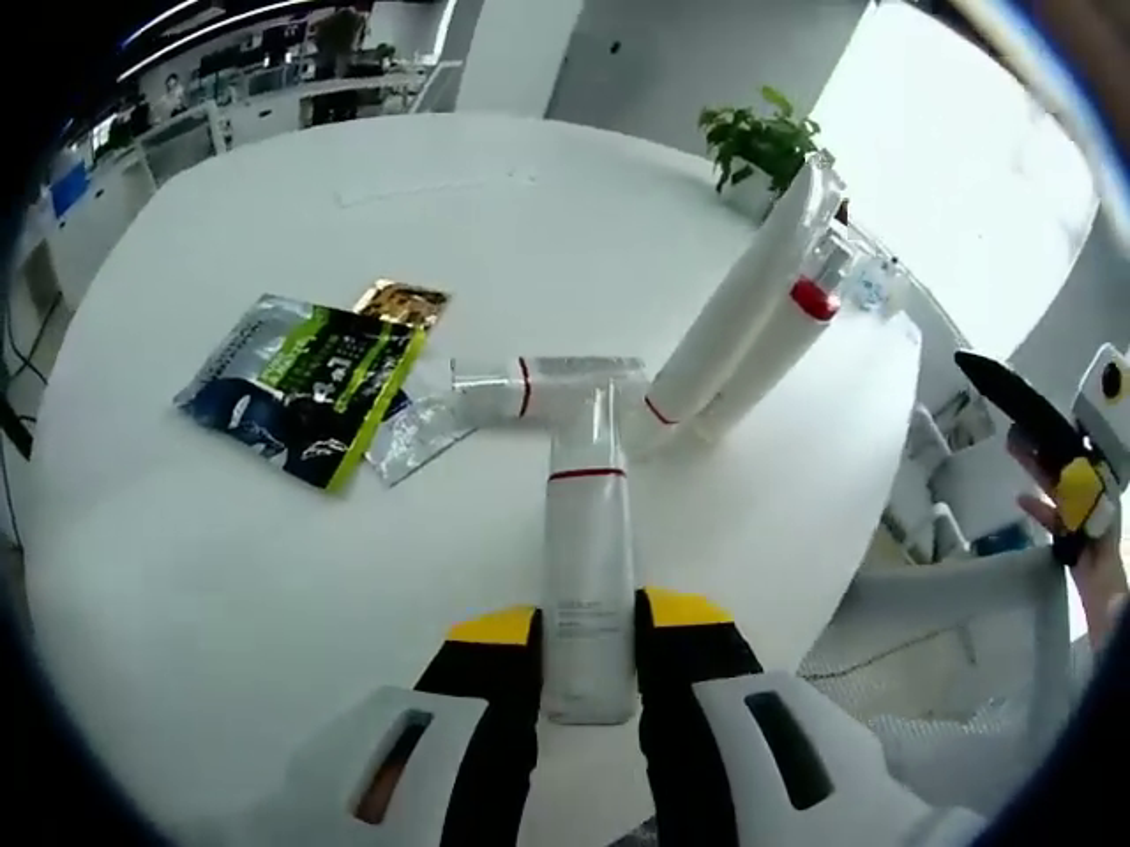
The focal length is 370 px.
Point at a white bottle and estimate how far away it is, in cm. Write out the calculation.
Location: (590, 574)
Endpoints: (546, 554), (632, 554)
Span in the image = 632 - 546 = 86 px
Real span: about 2.6 cm
Distance = focal length * real span / span in the image = 370 * 2.6 / 86 = 11.2 cm
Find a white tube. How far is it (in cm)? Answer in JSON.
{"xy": [806, 313], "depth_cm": 16.1}
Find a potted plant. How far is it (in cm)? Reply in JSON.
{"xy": [760, 150], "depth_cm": 59.0}
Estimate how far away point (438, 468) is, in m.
0.188
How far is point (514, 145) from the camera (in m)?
0.565
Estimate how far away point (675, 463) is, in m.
0.236
